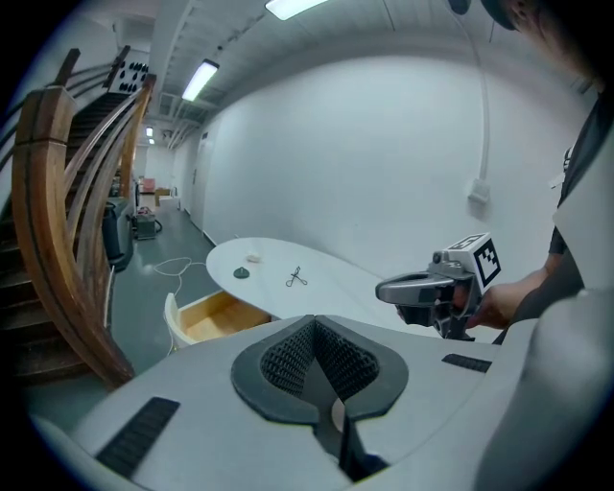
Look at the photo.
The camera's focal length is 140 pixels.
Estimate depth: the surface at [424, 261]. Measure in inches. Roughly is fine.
24
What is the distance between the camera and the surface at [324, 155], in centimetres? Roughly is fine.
84
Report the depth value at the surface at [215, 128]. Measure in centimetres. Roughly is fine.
176
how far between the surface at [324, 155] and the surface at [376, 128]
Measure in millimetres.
352
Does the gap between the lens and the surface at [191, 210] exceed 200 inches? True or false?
False
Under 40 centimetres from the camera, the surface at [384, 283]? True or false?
True
